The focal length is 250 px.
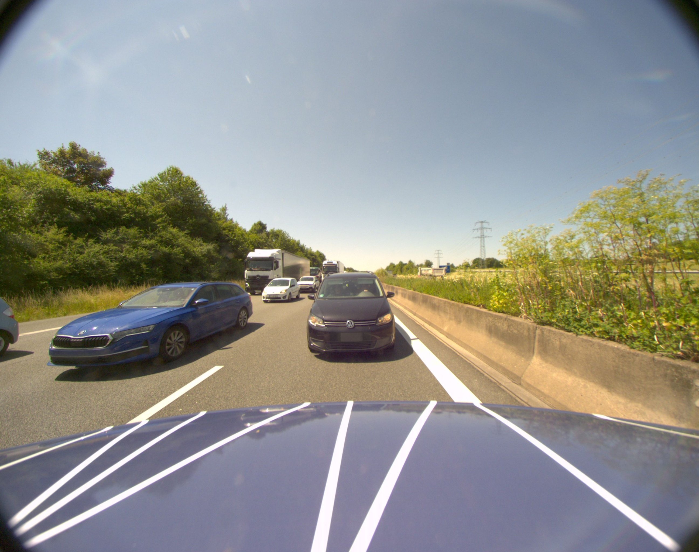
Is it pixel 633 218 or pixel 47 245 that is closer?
pixel 633 218

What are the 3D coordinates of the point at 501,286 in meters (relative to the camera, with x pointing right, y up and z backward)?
(3.41, -0.17, -5.55)

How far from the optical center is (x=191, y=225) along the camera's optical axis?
98.4ft

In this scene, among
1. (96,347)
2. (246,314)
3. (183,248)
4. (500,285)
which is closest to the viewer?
(96,347)

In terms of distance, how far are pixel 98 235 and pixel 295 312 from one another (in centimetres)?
1923

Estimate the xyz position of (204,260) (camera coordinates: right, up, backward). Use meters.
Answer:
(-15.83, 1.98, -26.49)

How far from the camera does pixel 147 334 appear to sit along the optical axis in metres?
4.19

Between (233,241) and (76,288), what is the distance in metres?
21.7

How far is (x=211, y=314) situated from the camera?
5777 mm

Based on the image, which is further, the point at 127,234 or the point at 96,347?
the point at 127,234

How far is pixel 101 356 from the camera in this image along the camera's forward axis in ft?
12.3

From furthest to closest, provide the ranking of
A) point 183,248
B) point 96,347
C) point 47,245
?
1. point 183,248
2. point 47,245
3. point 96,347

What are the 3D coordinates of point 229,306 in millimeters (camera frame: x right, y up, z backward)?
(-3282, -747, -6627)

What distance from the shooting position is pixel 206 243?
29.0 meters

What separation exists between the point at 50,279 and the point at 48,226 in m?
5.44

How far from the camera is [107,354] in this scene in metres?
3.74

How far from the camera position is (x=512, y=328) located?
3.93m

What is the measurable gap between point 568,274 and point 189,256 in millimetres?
29639

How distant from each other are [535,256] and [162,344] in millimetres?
6350

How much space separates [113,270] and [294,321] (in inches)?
667

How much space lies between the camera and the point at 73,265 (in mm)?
15333

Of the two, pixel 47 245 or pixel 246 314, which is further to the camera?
pixel 47 245

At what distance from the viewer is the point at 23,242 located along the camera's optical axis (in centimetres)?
1215
